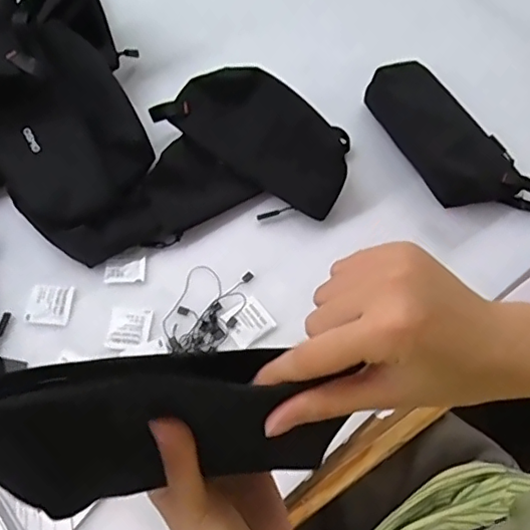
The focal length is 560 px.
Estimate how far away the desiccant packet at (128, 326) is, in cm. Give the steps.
Endpoints: (108, 329), (150, 329)
Real size ≈ 4.0 cm
Apparent size = 150 − 108 = 42 px
Distance from the camera = focal length × real size ÷ apparent size = 560 × 4.0 ÷ 42 = 53.3 cm
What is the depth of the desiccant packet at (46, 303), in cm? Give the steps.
Endpoints: (26, 305), (72, 305)
Real size ≈ 4.4 cm
Apparent size = 72 − 26 = 46 px
Distance from the camera = focal length × real size ÷ apparent size = 560 × 4.4 ÷ 46 = 53.6 cm
